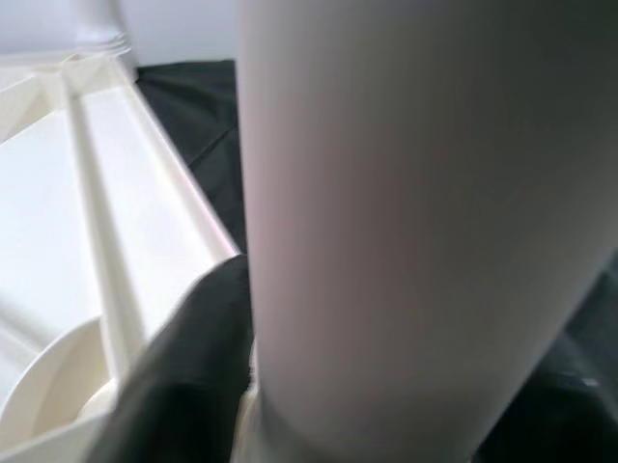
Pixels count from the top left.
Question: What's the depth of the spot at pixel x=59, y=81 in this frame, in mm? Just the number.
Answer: 380

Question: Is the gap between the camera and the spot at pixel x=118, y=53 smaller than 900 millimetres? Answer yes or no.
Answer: Yes.

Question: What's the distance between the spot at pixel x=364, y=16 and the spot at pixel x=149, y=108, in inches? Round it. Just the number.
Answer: 14

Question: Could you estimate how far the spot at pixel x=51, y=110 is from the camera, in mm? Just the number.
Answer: 353

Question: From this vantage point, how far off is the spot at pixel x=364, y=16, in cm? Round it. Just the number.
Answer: 4

